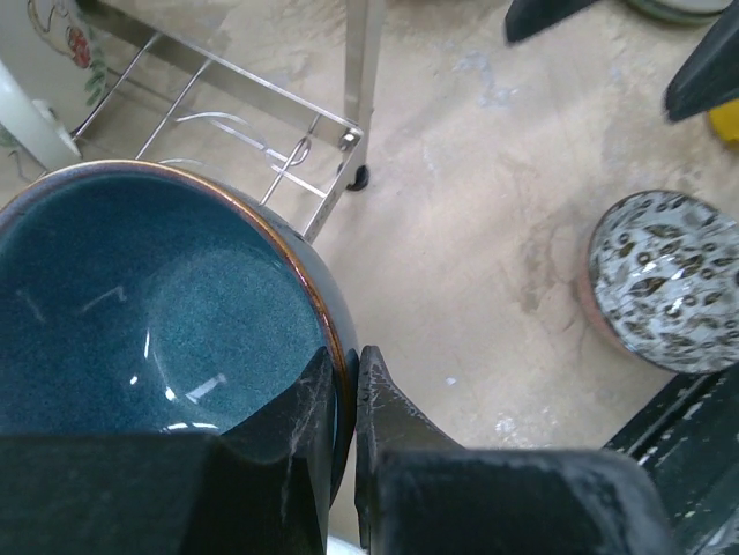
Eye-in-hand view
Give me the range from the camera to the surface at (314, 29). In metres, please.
0.361 m
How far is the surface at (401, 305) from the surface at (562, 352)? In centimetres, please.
11.8 cm
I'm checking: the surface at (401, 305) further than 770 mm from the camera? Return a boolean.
false
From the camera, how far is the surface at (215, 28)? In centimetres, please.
35.2 cm
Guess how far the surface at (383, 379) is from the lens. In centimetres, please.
11.1 cm
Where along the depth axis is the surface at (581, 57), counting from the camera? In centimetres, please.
38.0 cm
